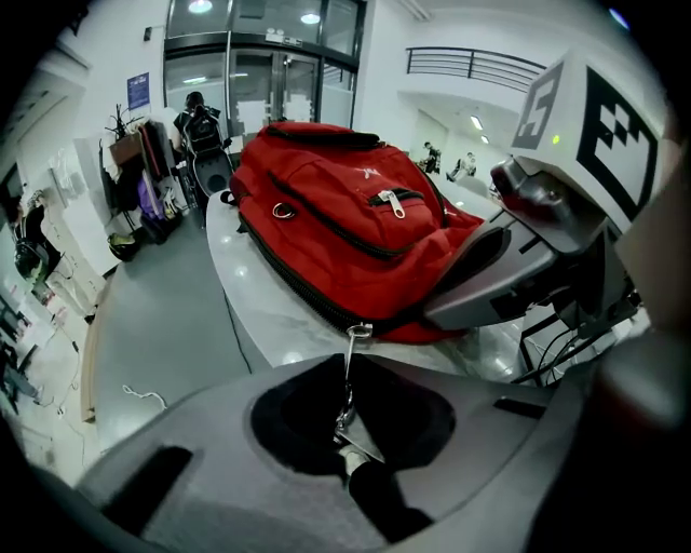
Query: I wonder if the spot at (245, 323) is further away from the camera than the spot at (451, 140). (yes/no)
Result: No
Query: Need depth of the spot at (309, 161) from the camera. A rough figure will do. Don't use digits.
Result: Eighteen centimetres
Query: Could you estimate how far the spot at (236, 351) is from the camera? A rough figure will do. Don't use digits.
Result: Seventy-nine centimetres
Query: Camera-to-spot at (266, 240) range? A rough figure will do. Don't use digits.
Result: Sixteen centimetres
Query: is the camera less than 9.8 centimetres away from the spot at (330, 246)
(yes/no)
Result: No
